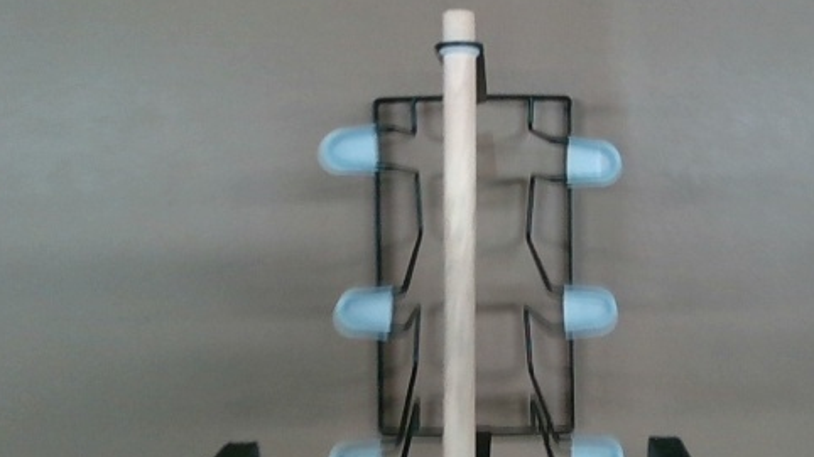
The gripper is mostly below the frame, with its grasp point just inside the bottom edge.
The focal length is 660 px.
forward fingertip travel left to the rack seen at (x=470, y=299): 9.5 cm
